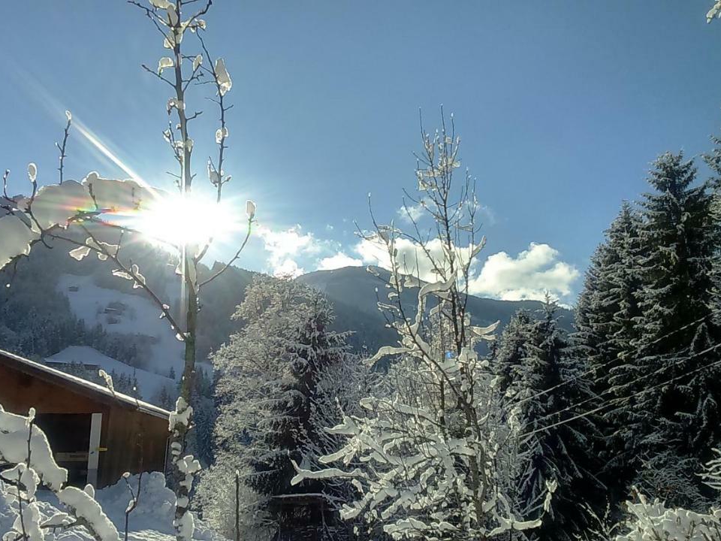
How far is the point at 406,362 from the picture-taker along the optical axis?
4365mm

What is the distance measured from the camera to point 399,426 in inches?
137

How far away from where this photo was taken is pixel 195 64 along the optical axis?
197 centimetres

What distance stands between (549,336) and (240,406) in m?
11.2

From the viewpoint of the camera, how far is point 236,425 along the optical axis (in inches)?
734

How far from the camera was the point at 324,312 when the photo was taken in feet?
61.6

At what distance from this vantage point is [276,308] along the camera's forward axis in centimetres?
1994

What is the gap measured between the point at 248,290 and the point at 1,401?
1189cm

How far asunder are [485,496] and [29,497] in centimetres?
261

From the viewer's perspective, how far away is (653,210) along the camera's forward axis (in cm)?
1715

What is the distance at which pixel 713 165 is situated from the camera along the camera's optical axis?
57.2 ft

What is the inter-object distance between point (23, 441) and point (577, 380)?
59.8ft

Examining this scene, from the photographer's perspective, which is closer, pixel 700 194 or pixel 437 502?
pixel 437 502

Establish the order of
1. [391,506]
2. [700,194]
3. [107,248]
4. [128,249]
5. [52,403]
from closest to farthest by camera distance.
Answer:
[107,248]
[128,249]
[391,506]
[52,403]
[700,194]

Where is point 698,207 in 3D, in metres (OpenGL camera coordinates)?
(10.43, 1.95, -16.83)

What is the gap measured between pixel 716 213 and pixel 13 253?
13212 mm

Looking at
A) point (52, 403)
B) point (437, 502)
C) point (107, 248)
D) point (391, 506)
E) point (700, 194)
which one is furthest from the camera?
point (700, 194)

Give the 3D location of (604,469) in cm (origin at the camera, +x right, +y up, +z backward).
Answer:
(799, -659, -1765)

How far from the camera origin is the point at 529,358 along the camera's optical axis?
57.9 feet

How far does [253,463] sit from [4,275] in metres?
17.4

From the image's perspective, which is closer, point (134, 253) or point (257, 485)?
point (134, 253)

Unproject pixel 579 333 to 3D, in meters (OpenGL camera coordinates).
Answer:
(8.30, -2.43, -20.33)

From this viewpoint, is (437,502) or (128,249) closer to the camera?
(128,249)
